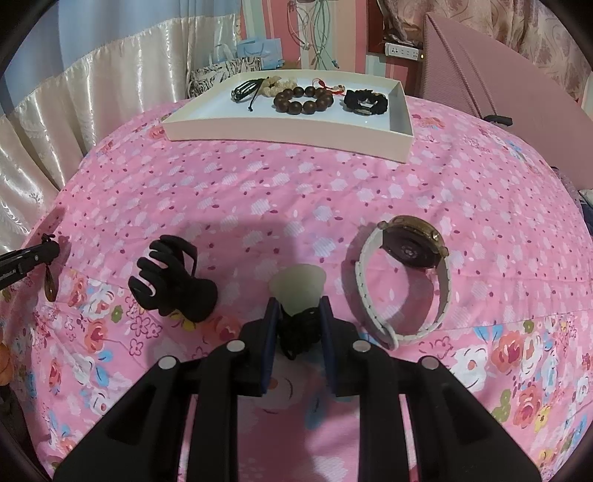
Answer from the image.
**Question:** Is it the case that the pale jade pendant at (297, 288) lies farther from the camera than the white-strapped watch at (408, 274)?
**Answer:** No.

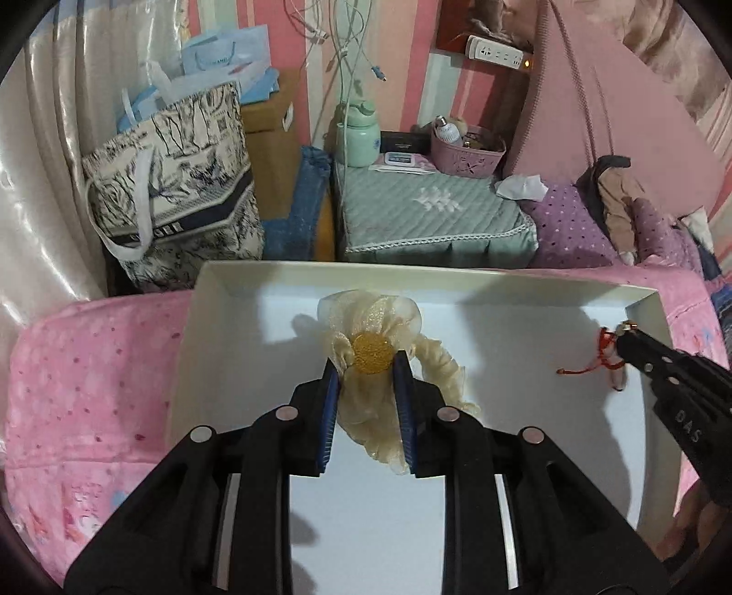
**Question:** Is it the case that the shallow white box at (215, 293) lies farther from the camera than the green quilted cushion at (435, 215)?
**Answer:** No.

